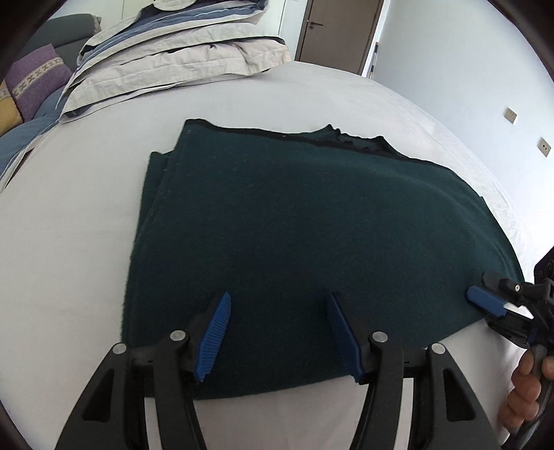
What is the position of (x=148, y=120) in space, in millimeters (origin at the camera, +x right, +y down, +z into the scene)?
(-218, -200, 273)

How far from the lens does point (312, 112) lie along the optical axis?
347 millimetres

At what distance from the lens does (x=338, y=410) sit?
0.09 m

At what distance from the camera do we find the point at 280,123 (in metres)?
0.29

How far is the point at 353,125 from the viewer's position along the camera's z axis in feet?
1.13

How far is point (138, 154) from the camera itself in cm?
21.2

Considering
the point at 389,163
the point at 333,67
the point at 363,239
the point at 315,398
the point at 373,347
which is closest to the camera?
the point at 373,347

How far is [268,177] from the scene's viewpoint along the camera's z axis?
0.18 meters

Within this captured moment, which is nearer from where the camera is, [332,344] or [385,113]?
[332,344]

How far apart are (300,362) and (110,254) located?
0.525 feet

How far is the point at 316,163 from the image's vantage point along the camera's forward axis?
0.20 meters

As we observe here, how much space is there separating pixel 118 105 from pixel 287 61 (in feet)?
1.48

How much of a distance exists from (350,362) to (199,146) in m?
0.21

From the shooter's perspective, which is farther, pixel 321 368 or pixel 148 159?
pixel 148 159

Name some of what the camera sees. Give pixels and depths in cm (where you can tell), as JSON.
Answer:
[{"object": "brown door", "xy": [339, 31]}, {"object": "dark green knitted garment", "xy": [311, 221], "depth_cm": 16.1}, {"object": "white bed", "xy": [86, 242]}]

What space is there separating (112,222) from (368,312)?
0.22 metres

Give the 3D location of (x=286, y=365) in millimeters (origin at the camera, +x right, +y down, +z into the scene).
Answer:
(6, 72, 104)

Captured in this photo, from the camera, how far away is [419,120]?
525 millimetres
